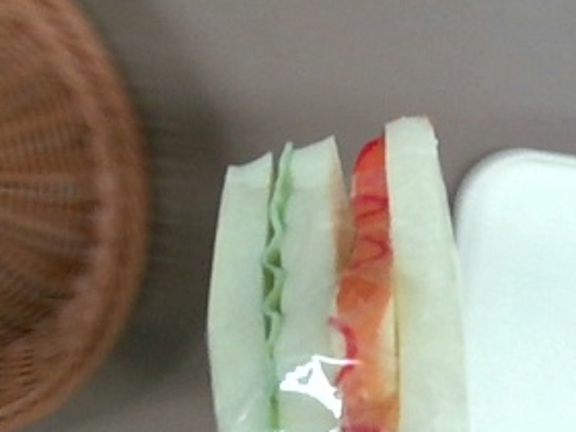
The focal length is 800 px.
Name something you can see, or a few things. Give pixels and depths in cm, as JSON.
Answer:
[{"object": "sandwich", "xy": [332, 379], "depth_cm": 13.3}]

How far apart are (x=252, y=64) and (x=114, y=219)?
0.345ft

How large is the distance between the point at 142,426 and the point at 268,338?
37.9 centimetres

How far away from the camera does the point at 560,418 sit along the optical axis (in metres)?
0.440

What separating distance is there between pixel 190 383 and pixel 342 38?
0.714 feet

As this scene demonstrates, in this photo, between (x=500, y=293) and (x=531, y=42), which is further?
(x=500, y=293)

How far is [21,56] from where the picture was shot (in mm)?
434

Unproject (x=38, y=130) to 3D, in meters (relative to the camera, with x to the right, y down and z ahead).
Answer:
(-0.125, -0.042, 0.444)

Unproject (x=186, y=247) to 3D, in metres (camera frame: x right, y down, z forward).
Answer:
(-0.054, 0.019, 0.460)

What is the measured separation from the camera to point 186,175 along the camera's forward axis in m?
0.451

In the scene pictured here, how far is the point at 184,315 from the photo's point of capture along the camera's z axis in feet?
1.546

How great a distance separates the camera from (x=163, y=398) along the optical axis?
1.599 ft

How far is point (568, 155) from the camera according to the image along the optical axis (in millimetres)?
407

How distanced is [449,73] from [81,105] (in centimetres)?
18.6

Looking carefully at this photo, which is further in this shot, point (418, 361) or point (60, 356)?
point (60, 356)

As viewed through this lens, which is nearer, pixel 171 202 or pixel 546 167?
pixel 546 167

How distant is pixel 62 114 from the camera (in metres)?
0.437

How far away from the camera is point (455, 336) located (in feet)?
0.459
